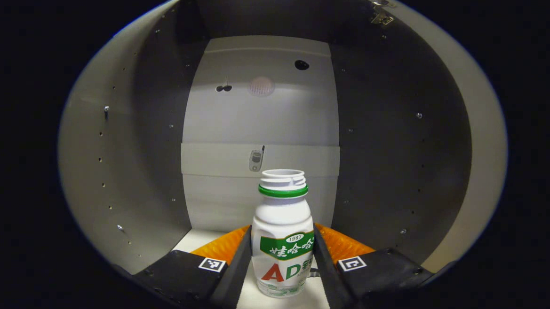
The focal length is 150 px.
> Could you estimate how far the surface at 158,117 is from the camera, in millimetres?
about 197 millimetres
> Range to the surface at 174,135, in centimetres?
about 26 centimetres
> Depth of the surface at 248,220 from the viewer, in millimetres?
about 315 millimetres
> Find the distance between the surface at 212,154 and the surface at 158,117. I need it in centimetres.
about 15 centimetres
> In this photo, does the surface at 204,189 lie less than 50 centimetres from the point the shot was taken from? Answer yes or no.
yes
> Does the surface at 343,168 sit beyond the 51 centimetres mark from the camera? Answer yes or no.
no
